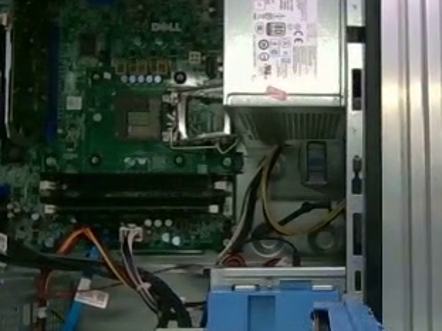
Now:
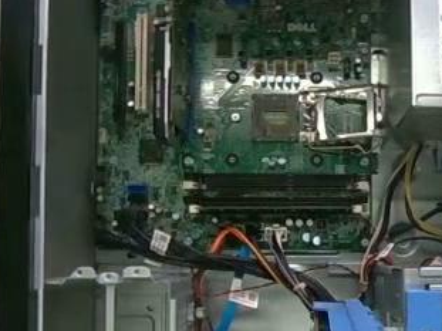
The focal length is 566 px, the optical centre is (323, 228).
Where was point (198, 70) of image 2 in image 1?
[61, 70]
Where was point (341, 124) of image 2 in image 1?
[205, 124]
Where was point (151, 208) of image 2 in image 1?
[9, 208]
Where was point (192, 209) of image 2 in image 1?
[48, 209]
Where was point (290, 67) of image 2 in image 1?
[154, 67]
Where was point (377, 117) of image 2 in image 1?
hidden
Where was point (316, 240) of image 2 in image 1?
[176, 241]
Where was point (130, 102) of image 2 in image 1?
out of view
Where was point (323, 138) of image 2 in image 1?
[184, 138]
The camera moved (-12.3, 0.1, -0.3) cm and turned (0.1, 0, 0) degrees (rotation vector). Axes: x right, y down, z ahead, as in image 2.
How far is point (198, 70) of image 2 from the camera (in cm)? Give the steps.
Match in image 1: (61, 70)
Lens distortion: small
Corrected for the turn = (61, 70) rotated by (-0.1, 0, 0) degrees = (61, 71)
Disparity in x = 61 − 198 = -137 px
Pixels from centre = 61 − 323 = -262 px
Depth = (focal length × move right − pixels from centre × move ahead) ÷ disparity = (566 × (-12.3) − (-262) × (-0.3)) ÷ (-137) = (-6961.8 − 78.6) ÷ (-137) = -7040.4 ÷ (-137) = 51.4 cm
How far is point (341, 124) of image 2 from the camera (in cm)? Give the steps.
Match in image 1: (205, 124)
Lens distortion: small
Corrected for the turn = (205, 124) rotated by (-0.1, 0, 0) degrees = (205, 125)
Disparity in x = 205 − 341 = -136 px
Pixels from centre = 205 − 323 = -118 px
Depth = (focal length × move right − pixels from centre × move ahead) ÷ disparity = (566 × (-12.3) − (-118) × (-0.3)) ÷ (-136) = (-6961.8 − 35.4) ÷ (-136) = -6997.2 ÷ (-136) = 51.4 cm
